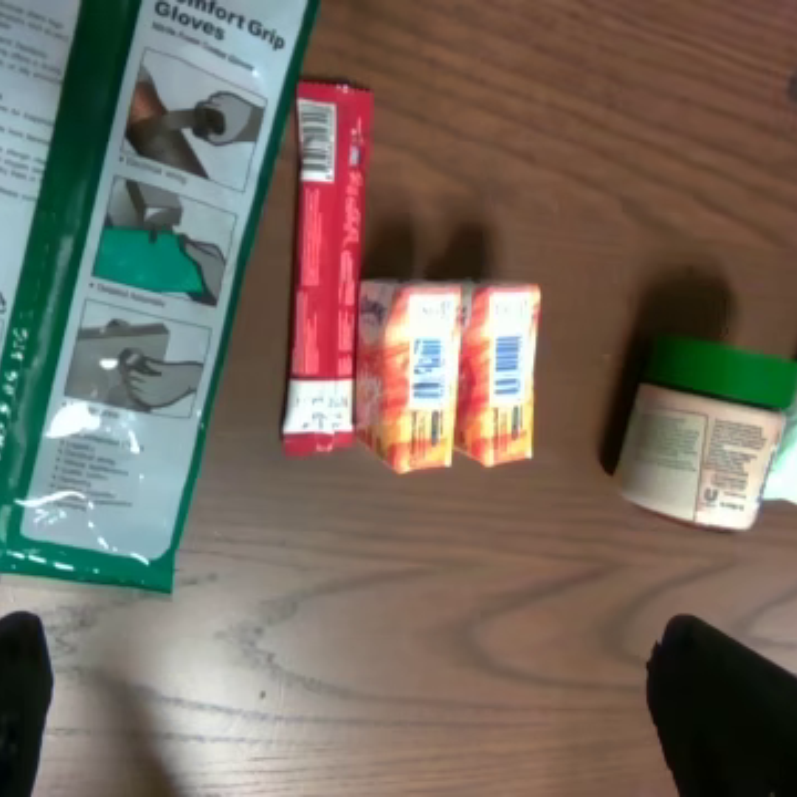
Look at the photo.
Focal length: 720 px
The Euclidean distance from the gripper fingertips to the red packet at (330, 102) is 25 centimeters.
